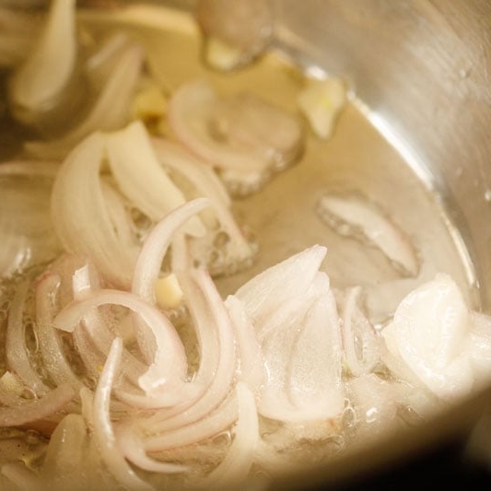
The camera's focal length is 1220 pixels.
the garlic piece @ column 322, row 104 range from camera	30.9 centimeters
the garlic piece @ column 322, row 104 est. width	1.2 centimeters
